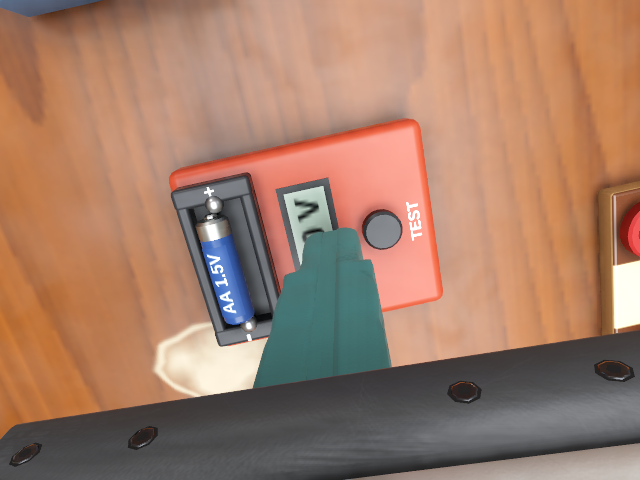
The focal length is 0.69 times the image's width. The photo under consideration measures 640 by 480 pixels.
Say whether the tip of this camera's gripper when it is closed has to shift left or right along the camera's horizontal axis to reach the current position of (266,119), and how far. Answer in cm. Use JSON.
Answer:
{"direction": "left", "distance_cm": 3.2}

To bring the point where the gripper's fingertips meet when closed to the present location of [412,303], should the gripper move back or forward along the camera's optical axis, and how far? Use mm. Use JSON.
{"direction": "forward", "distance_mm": 33}

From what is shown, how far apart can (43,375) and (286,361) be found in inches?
7.93

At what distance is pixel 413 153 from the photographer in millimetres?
196

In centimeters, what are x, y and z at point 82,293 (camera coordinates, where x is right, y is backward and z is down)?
(-12.0, -22.5, 2.7)

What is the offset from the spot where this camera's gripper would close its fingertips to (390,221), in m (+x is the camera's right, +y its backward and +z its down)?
(0.025, -0.012, -0.015)

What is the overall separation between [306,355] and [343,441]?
0.131 ft

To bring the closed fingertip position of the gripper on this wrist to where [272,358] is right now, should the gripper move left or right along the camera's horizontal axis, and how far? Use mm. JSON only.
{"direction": "left", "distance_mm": 18}

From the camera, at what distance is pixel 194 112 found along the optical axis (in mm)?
203

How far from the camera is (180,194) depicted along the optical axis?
0.609 feet

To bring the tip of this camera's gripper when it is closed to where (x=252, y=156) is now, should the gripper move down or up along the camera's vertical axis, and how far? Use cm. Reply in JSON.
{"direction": "up", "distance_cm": 4.4}

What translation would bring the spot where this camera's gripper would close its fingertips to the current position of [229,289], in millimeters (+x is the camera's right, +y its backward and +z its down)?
(-46, -6, 14)

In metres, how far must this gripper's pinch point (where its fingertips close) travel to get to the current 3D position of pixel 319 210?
0.03

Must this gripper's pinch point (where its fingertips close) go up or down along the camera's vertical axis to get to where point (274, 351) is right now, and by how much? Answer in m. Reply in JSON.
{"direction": "down", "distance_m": 0.019}

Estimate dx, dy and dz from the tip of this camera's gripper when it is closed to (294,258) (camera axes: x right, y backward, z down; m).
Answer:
(-0.019, -0.021, 0.002)

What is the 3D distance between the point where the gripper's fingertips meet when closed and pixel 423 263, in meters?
0.05

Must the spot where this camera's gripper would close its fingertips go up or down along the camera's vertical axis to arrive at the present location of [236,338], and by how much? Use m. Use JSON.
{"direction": "down", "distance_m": 0.039}

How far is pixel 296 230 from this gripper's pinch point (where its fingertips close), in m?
0.03

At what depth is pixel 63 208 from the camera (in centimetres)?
21.2

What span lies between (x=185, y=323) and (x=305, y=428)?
7.19 inches
